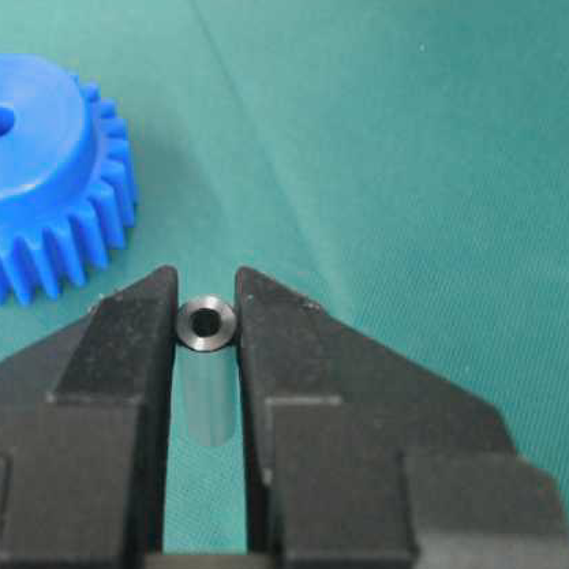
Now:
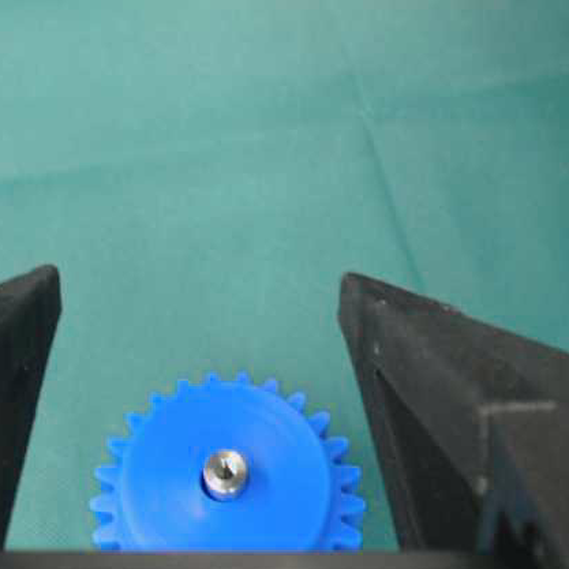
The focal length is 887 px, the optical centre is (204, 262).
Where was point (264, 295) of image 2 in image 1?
[55, 30]
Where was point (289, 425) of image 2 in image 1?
[54, 80]
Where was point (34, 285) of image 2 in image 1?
on the gripper
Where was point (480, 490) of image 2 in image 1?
on the gripper
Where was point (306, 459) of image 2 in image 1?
[67, 102]
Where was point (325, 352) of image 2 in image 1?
[111, 68]
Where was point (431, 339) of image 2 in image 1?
on the gripper
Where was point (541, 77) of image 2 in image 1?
out of view
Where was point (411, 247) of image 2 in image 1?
out of view
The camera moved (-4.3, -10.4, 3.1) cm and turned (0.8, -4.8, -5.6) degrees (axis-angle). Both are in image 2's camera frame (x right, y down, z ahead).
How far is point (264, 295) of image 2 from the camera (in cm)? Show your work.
Same point in image 1: (55, 30)
Lens distortion: small
With the camera's turn undone = (55, 30) rotated by (-0.8, 4.8, 5.6) degrees = (153, 36)
Shift in y = 36 − 295 = -259 px
Pixels from centre = 36 − 262 = -226 px
Depth = (focal length × move down − pixels from centre × move ahead) ÷ shift = (887 × (-10.4) − (-226) × 3.1) ÷ (-259) = (-9224.8 − (-700.6)) ÷ (-259) = -8524.2 ÷ (-259) = 32.9 cm
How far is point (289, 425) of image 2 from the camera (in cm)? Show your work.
Same point in image 1: (54, 80)
Lens distortion: small
With the camera's turn undone = (54, 80) rotated by (-0.8, 4.8, 5.6) degrees = (147, 85)
Shift in y = 85 − 425 = -340 px
Pixels from centre = 85 − 262 = -177 px
Depth = (focal length × move down − pixels from centre × move ahead) ÷ shift = (887 × (-10.4) − (-177) × 3.1) ÷ (-340) = (-9224.8 − (-548.7)) ÷ (-340) = -8676.1 ÷ (-340) = 25.5 cm
